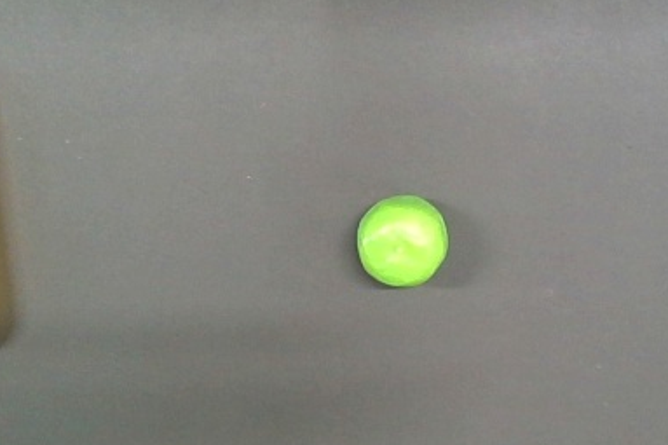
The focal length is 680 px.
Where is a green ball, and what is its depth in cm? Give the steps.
Pixel: (402, 232)
Opposite edges: (402, 196), (402, 287)
Size in the image = 287 − 196 = 91 px
Actual size ≈ 7.5 cm
Depth = focal length × actual size ÷ size in the image = 680 × 7.5 ÷ 91 = 56.0 cm
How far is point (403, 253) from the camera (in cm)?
54.5
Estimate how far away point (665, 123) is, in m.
0.595
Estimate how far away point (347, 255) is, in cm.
61.8
